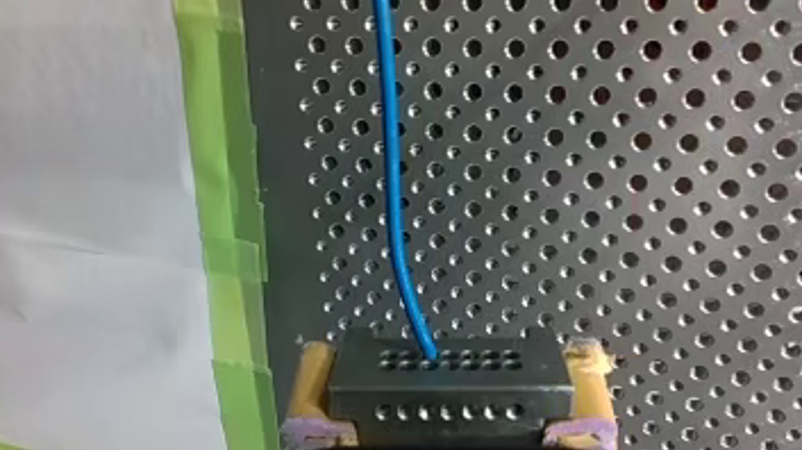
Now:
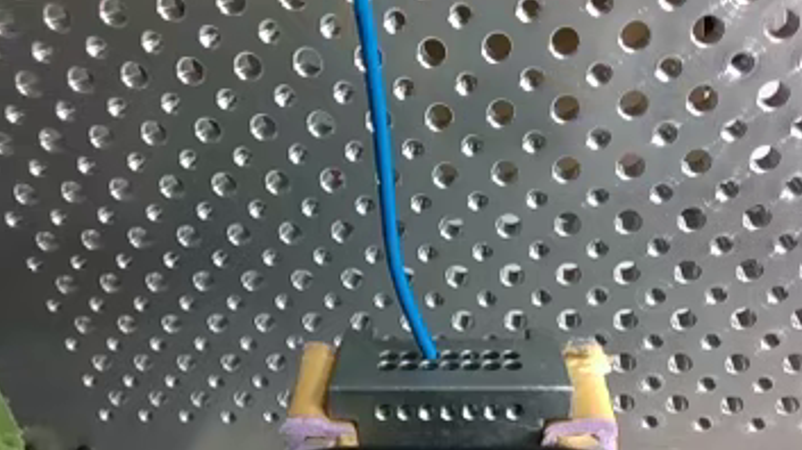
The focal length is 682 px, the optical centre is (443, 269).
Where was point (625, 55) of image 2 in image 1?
[739, 352]
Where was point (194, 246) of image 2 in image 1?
hidden
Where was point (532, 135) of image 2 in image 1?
[674, 380]
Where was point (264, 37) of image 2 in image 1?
[523, 302]
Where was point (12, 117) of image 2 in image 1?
[357, 311]
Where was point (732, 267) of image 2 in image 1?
out of view
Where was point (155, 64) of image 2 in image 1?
[454, 303]
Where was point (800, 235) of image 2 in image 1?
out of view
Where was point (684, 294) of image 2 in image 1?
out of view
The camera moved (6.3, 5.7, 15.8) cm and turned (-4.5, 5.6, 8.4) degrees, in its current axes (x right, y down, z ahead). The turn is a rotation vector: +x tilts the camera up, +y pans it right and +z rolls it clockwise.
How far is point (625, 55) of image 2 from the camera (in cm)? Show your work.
In image 1: (739, 352)
Lens distortion: small
Without the rotation = (739, 352) rotated by (4.5, -5.6, -8.4) degrees = (667, 259)
Parallax in y = 259 - 55 = 204 px
Pixels from centre = 259 - 269 = -10 px
Depth = (focal length × move down - pixels from centre × move ahead) / parallax = (682 × 5.7 - (-10) × 15.8) / 204 = (3887.4 - (-158)) / 204 = 4045.4 / 204 = 19.8 cm
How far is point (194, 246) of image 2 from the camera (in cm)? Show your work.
In image 1: hidden, so can't triangulate
Depth by eye ≈ 25.8 cm
